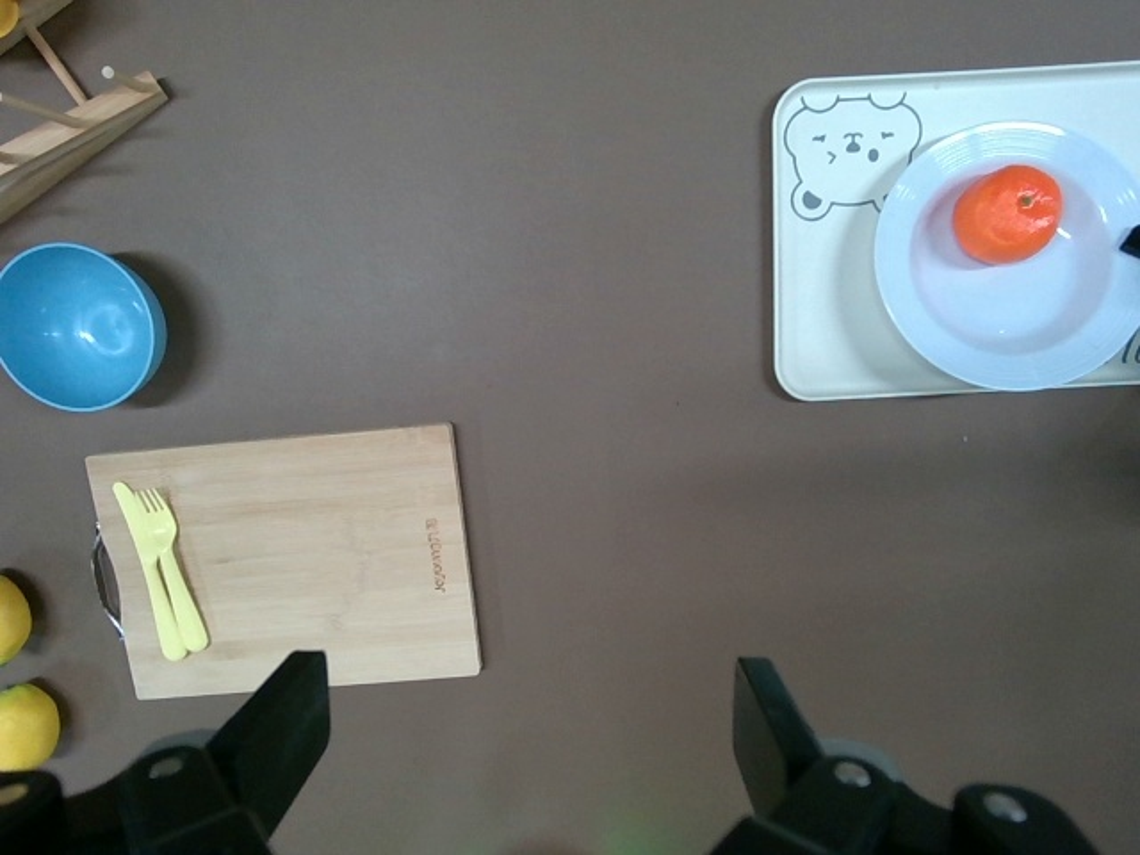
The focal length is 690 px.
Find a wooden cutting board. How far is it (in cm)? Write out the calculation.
Position in the image: (323, 542)
Edge pixels: (116, 579), (465, 549)
Apparent size = √((465 - 116)² + (579 - 549)²) = 350 px
Physical size ≈ 32.6 cm
Depth = focal length × physical size / apparent size = 690 × 32.6 / 350 = 64.3 cm
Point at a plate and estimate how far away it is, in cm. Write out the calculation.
Position in the image: (1026, 325)
Edge pixels: (1007, 122), (1007, 389)
Apparent size = 389 - 122 = 267 px
Physical size ≈ 22.5 cm
Depth = focal length × physical size / apparent size = 690 × 22.5 / 267 = 58.1 cm
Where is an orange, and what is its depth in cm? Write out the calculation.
Position in the image: (1007, 214)
Edge pixels: (1008, 166), (1008, 262)
Apparent size = 262 - 166 = 96 px
Physical size ≈ 7.4 cm
Depth = focal length × physical size / apparent size = 690 × 7.4 / 96 = 53.2 cm
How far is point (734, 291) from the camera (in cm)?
60.0
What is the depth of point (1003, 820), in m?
0.093
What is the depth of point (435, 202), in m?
0.587
